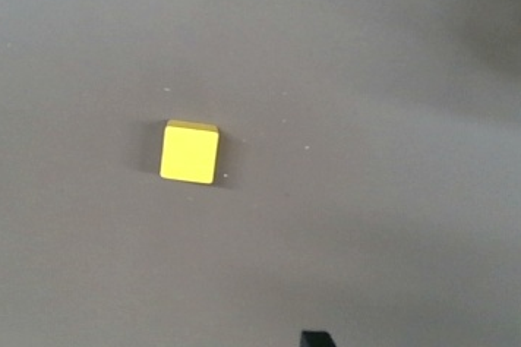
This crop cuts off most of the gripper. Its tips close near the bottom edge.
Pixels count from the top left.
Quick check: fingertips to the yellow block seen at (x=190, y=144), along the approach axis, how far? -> 37.0 cm
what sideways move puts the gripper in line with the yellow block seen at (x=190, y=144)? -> 2.8 cm right
